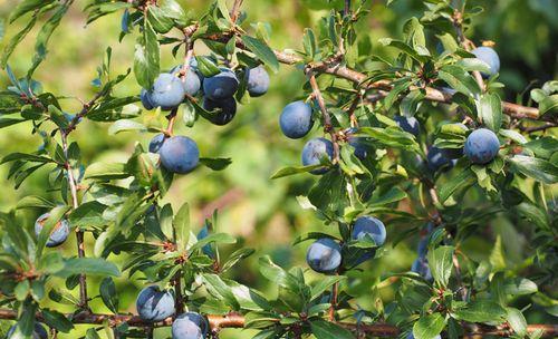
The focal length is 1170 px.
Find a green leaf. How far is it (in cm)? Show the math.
Pixel: (46, 37)
Edges: (27, 76), (65, 3)
Size in pixels = √((65 − 27)² + (76 − 3)²) = 82 px
Real size ≈ 2.8 cm
Distance = focal length × real size ÷ size in pixels = 1170 × 2.8 ÷ 82 = 40.0 cm
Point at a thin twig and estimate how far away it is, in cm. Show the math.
Pixel: (74, 206)
Edges: (65, 131), (87, 307)
Size in pixels = √((87 − 65)² + (307 − 131)²) = 177 px
Real size ≈ 6.1 cm
Distance = focal length × real size ÷ size in pixels = 1170 × 6.1 ÷ 177 = 40.3 cm
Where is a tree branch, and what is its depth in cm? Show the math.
Pixel: (383, 84)
Edges: (202, 37), (537, 117)
Size in pixels = √((537 − 202)² + (117 − 37)²) = 344 px
Real size ≈ 12.6 cm
Distance = focal length × real size ÷ size in pixels = 1170 × 12.6 ÷ 344 = 42.9 cm
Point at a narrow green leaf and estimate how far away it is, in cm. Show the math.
Pixel: (441, 264)
Edges: (441, 247), (442, 286)
Size in pixels = √((442 − 441)² + (286 − 247)²) = 39 px
Real size ≈ 1.4 cm
Distance = focal length × real size ÷ size in pixels = 1170 × 1.4 ÷ 39 = 42.0 cm
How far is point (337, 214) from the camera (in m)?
0.41
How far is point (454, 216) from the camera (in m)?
0.49
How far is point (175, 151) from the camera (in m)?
0.38
